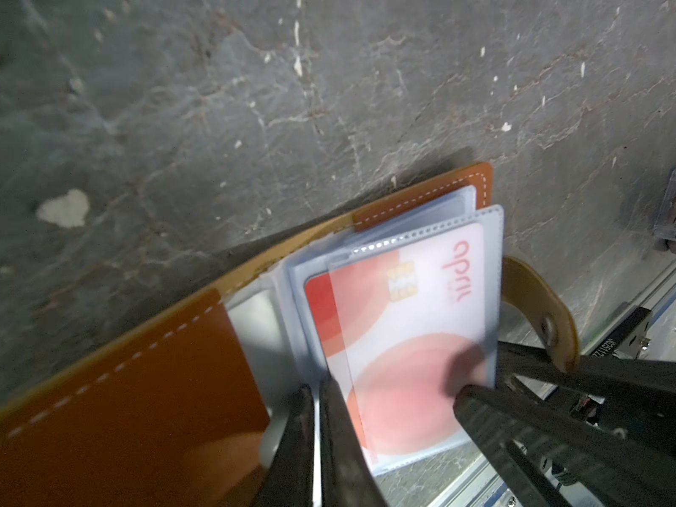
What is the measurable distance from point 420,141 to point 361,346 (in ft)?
0.214

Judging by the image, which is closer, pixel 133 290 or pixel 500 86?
pixel 133 290

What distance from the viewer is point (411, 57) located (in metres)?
0.085

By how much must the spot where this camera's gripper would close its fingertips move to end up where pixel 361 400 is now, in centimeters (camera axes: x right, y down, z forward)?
(1.5, 0.0, 0.3)

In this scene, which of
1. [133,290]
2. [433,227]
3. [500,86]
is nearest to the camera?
[133,290]

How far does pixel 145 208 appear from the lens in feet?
0.192

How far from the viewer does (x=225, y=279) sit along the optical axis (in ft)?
0.223

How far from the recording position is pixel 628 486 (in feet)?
0.253

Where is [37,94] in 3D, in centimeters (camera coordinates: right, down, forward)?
(-5.3, -2.6, 4.5)

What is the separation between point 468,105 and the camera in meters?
0.103

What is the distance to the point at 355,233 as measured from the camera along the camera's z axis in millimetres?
84

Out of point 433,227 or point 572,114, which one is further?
point 572,114

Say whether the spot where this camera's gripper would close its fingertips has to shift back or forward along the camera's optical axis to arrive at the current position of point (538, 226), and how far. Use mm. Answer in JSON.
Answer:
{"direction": "forward", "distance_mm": 61}

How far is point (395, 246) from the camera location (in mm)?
80

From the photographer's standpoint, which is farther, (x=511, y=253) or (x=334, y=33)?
(x=511, y=253)

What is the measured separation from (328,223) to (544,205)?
0.131 meters

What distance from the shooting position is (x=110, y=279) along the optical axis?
0.059 m

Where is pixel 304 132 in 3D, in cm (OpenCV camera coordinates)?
(-0.9, -3.0, 7.3)

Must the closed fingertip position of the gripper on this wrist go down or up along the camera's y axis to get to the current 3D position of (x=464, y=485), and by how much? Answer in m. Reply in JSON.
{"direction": "down", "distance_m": 0.095}

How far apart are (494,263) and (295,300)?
6.2 cm

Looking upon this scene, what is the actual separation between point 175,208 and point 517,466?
123 millimetres

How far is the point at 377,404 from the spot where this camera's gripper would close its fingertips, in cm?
2.2

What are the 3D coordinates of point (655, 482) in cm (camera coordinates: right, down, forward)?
(7.3, 5.0, 7.4)

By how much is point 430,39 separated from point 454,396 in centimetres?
11.4

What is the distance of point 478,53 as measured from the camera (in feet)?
0.325

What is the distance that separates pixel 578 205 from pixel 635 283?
0.618 feet

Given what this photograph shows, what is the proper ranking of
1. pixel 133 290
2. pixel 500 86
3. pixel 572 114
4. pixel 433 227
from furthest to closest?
1. pixel 572 114
2. pixel 500 86
3. pixel 433 227
4. pixel 133 290
